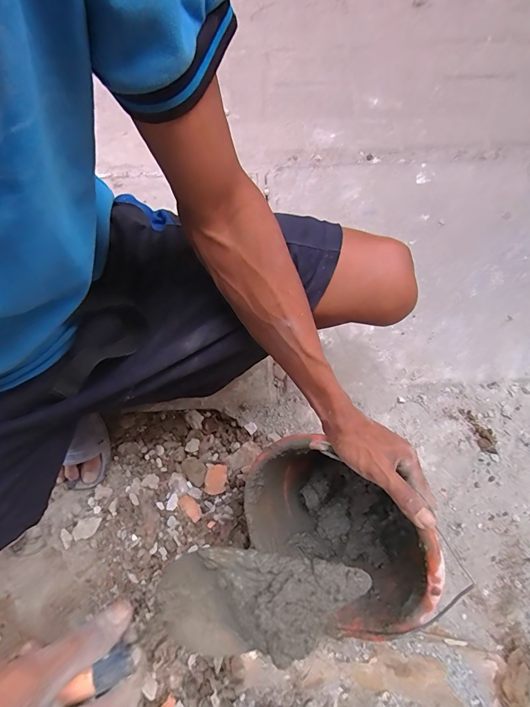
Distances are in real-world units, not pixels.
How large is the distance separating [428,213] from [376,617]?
74.7 centimetres

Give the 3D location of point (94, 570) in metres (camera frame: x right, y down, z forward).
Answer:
(-0.268, 0.340, 0.580)

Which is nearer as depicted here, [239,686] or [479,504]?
[239,686]

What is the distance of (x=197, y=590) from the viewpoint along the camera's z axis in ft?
0.959

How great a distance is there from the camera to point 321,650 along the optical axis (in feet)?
1.707

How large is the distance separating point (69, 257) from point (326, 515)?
47.6 cm

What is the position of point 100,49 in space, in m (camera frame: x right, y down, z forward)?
(-0.085, -0.156, 0.190)

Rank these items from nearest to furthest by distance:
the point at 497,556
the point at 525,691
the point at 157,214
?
the point at 157,214, the point at 525,691, the point at 497,556

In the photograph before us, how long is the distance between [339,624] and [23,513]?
394 mm

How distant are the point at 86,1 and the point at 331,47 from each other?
1125mm

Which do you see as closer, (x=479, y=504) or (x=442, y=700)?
(x=442, y=700)

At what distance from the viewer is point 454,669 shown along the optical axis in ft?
1.609

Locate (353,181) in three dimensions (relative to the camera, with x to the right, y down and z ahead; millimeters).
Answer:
(200, -391, 838)

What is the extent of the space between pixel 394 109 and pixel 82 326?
38.94 inches

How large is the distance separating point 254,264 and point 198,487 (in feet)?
1.469

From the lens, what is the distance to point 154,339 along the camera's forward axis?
40.4cm

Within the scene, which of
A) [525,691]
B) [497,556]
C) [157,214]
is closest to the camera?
[157,214]

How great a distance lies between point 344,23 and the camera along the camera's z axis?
41.69 inches

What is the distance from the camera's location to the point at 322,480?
533 mm

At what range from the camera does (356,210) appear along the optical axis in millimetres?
766

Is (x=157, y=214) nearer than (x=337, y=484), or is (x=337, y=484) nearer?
(x=157, y=214)

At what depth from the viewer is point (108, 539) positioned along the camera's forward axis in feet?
1.945

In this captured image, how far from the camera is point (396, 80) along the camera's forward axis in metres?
1.018
